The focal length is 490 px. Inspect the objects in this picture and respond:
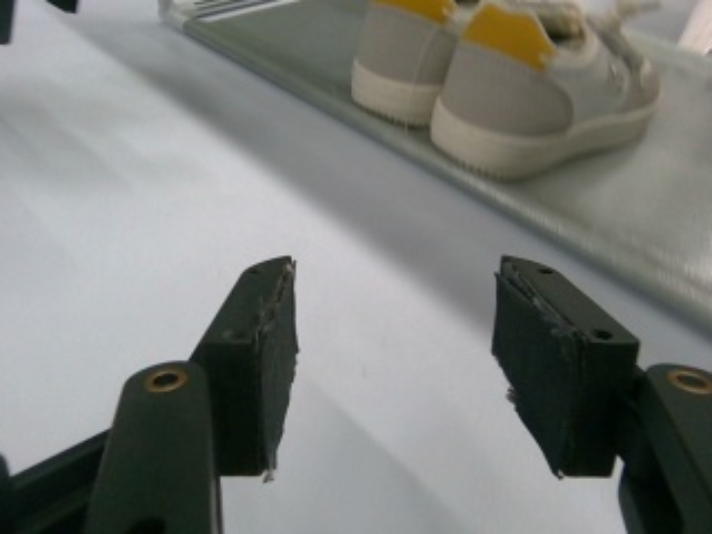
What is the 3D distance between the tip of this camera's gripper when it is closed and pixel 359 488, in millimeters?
61

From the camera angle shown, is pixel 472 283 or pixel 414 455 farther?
pixel 472 283

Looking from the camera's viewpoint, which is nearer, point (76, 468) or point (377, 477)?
point (76, 468)

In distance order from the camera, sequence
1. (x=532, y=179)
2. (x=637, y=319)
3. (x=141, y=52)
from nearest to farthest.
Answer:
1. (x=637, y=319)
2. (x=532, y=179)
3. (x=141, y=52)

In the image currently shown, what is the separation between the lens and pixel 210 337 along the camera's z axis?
7.2 cm

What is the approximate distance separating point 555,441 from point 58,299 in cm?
17.4

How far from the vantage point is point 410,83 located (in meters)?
0.25

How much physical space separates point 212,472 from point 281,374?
32 millimetres

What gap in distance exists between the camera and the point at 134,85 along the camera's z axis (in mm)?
295

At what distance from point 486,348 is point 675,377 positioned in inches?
4.13

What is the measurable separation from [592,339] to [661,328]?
5.45 inches

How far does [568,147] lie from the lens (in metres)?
0.24

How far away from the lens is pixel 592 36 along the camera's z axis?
20.8 centimetres

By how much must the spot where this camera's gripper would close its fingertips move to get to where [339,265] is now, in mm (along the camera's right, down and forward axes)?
(-15, -7, 84)

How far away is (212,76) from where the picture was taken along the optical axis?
0.31m

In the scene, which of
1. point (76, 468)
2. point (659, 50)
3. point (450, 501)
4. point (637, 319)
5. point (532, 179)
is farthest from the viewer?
point (659, 50)

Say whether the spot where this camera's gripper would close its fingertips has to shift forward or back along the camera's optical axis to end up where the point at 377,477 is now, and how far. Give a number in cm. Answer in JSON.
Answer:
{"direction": "forward", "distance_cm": 2.6}

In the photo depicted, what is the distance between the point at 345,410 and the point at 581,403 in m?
0.09

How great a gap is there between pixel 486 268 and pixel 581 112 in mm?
90

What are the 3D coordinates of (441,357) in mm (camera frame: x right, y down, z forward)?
(30, 31, 168)

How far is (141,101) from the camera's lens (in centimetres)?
28.2

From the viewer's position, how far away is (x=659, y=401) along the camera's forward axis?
62mm

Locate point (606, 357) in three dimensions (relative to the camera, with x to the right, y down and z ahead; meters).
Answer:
(0.036, 0.013, 0.069)

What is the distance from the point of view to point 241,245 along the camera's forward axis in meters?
0.20

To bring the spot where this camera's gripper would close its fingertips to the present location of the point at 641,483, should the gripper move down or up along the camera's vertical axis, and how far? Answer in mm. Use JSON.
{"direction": "down", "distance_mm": 23}

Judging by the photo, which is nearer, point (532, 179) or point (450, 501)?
point (450, 501)

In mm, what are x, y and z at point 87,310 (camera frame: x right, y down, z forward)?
(-97, 16, 174)
